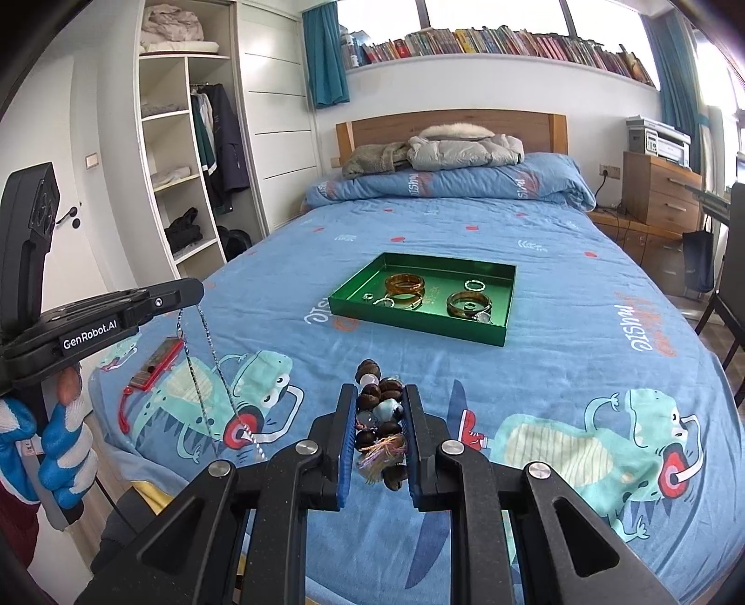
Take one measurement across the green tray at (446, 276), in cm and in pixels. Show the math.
Physical span ≈ 30.2 cm
Opposite edges: (348, 279), (509, 306)
Span in the image = √((509 - 348)² + (306 - 279)²) = 163 px
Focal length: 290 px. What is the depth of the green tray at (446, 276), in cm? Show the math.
Depth = focal length · physical span / span in the image = 290 · 30.2 / 163 = 53.7 cm
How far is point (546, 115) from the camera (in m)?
1.203
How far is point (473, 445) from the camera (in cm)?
26.4
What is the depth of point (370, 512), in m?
0.220
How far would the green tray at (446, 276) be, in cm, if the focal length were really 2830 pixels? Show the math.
Depth = focal length · physical span / span in the image = 2830 · 30.2 / 163 = 524.3 cm
